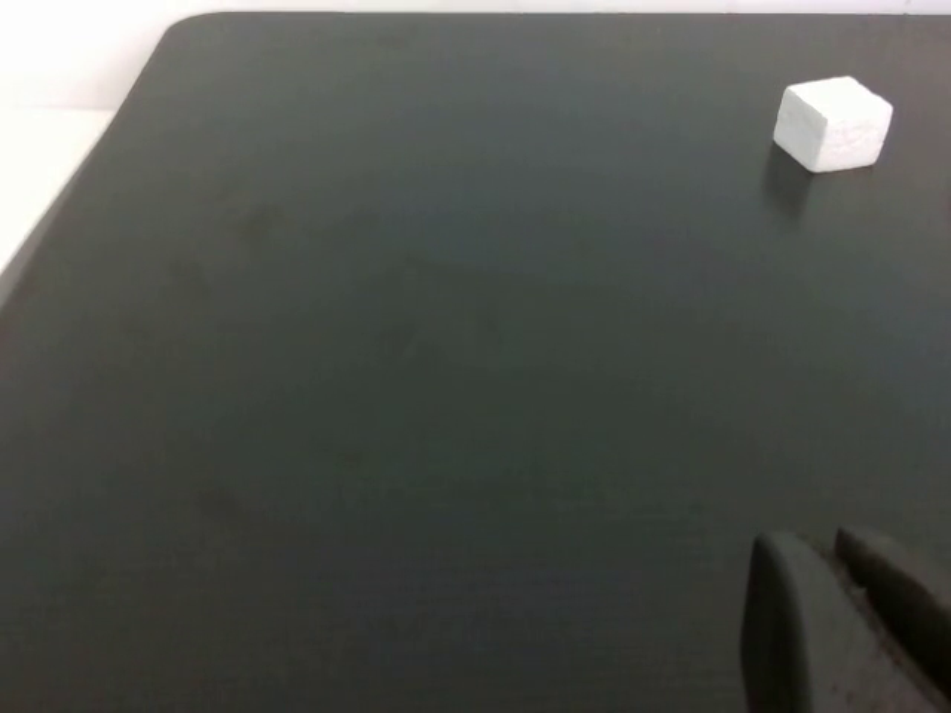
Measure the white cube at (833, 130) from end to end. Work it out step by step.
Real size ≈ 4.3 cm
Edges: (827, 79), (838, 169)
Apparent size = √((838 − 827)² + (169 − 79)²) = 91 px
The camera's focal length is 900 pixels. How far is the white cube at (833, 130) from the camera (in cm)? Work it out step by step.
Depth = focal length × real size / apparent size = 900 × 4.3 / 91 = 42.5 cm
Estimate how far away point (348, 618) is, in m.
0.221
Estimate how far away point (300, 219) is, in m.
0.369
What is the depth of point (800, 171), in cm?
41.0
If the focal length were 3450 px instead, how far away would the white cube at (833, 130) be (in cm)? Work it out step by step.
Depth = focal length × real size / apparent size = 3450 × 4.3 / 91 = 163.0 cm
